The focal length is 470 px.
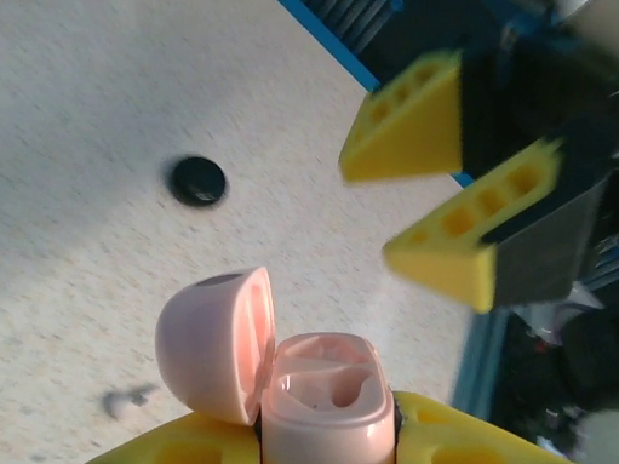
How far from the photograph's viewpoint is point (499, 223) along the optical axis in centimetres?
14.1

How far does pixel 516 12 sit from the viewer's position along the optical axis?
0.602 metres

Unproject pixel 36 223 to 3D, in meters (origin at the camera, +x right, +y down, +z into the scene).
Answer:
(-0.182, -0.006, 0.319)

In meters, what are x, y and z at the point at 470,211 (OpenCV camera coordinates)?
(0.052, -0.007, 0.150)

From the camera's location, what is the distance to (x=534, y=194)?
0.457 feet

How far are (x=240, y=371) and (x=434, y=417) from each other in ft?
0.108

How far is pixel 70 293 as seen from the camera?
0.308 meters

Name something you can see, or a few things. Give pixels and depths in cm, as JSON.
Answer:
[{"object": "pink charging case", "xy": [327, 416], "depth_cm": 6.6}]

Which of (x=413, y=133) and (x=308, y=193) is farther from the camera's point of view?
(x=308, y=193)

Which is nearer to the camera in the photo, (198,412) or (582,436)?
(198,412)

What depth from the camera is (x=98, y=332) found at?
0.305m

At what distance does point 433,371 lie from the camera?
46.2cm

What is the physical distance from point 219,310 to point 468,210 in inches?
4.07

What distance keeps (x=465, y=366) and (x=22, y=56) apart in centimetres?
49.8

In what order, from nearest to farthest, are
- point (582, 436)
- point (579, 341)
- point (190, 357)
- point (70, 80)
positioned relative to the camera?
1. point (190, 357)
2. point (70, 80)
3. point (579, 341)
4. point (582, 436)

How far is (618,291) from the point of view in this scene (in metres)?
0.746

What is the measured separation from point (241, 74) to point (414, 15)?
0.941 feet

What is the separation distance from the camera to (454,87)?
191 millimetres
